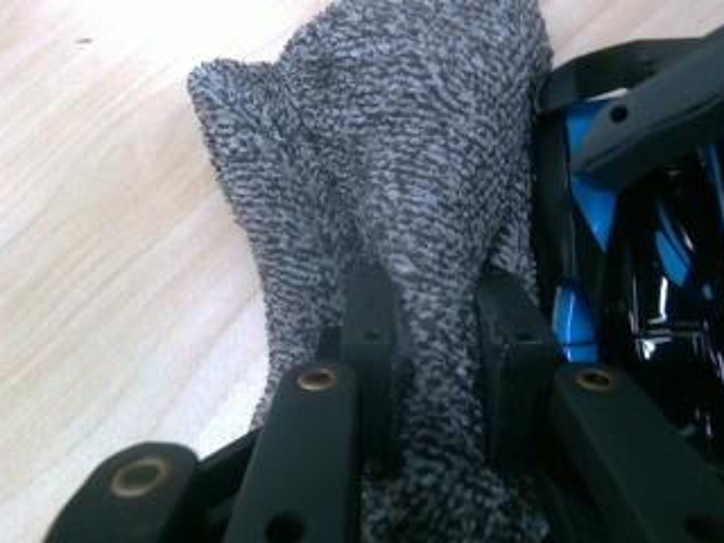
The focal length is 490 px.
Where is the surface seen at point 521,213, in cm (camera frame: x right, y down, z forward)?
(3.1, -1.1, 9.3)

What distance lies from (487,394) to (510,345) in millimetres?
12

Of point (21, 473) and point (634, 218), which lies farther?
point (21, 473)

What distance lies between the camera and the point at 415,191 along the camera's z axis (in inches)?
3.10

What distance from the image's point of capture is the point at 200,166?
0.464 feet

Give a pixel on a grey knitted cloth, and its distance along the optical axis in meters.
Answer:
(401,170), 0.080 meters

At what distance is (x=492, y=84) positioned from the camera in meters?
0.08

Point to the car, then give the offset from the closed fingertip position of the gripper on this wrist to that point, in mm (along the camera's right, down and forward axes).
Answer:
[718, 281], offset (56, -6, -19)

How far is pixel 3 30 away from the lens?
0.16m

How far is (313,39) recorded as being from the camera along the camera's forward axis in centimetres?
9.4

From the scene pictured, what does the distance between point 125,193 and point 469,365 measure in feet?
0.37

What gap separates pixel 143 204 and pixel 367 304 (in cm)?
9.2

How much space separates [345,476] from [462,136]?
5.5 cm

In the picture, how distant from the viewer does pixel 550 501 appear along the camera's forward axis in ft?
0.22

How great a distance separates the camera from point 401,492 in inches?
2.88

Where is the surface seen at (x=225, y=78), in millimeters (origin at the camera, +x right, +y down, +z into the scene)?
(-27, -38, 97)

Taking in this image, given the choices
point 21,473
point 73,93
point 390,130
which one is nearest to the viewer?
point 390,130

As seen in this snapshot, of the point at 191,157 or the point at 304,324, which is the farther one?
the point at 191,157

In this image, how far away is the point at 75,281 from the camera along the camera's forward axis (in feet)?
0.44
